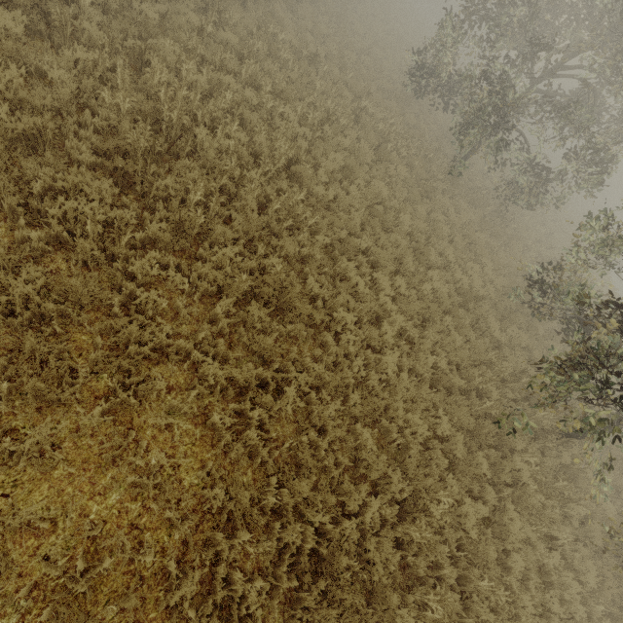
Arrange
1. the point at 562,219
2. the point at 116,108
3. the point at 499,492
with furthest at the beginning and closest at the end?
the point at 562,219 > the point at 499,492 > the point at 116,108

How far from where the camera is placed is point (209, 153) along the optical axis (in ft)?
22.8

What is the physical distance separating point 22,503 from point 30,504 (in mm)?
74

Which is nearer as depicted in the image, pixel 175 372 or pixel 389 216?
pixel 175 372

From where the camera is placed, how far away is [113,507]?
386cm

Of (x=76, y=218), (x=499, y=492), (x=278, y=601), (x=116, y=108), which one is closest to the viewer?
(x=278, y=601)

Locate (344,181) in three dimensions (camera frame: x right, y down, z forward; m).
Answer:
(1.06, -4.23, 10.14)

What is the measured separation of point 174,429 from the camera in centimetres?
459

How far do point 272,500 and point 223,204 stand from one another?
6033 millimetres

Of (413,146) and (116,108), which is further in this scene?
(413,146)

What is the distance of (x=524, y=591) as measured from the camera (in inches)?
255

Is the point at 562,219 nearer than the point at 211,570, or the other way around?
the point at 211,570

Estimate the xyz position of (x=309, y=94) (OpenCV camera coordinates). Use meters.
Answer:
(-0.08, -7.51, 10.80)

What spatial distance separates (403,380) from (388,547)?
3.01 metres

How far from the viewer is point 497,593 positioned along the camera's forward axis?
5750mm

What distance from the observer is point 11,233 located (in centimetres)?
464

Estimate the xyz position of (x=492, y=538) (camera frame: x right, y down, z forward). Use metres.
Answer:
(3.77, 4.75, 6.50)

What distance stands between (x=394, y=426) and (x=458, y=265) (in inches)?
292

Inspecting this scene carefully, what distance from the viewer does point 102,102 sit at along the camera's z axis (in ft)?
20.7

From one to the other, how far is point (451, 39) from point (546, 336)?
44.7 feet

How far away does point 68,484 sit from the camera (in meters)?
3.74

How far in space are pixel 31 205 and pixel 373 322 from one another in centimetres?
700

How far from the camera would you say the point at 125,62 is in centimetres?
736
